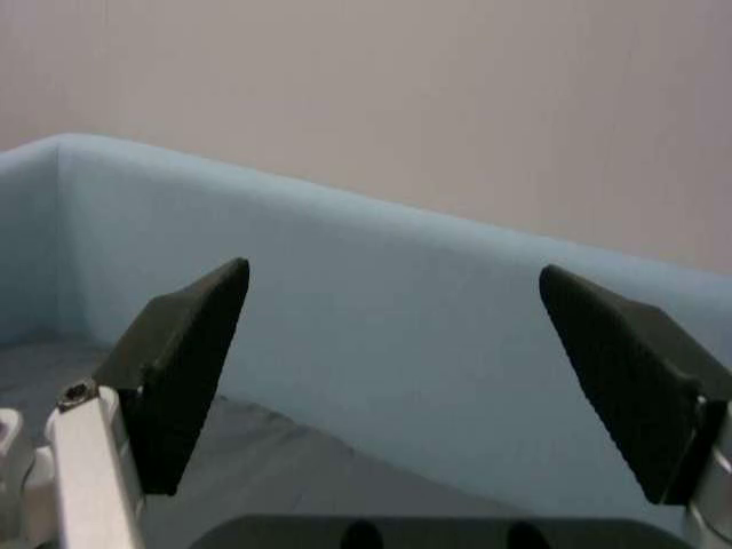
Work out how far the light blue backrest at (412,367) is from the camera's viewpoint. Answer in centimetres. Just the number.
70.2
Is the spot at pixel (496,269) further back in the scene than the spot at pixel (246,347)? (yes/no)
No
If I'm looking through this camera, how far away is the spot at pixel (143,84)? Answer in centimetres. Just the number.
86.0
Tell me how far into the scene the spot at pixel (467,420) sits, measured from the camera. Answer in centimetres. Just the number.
68.9
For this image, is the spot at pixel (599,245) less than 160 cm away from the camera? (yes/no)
Yes
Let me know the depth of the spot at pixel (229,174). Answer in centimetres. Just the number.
74.7
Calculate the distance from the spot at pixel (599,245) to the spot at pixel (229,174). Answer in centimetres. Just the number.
71.4
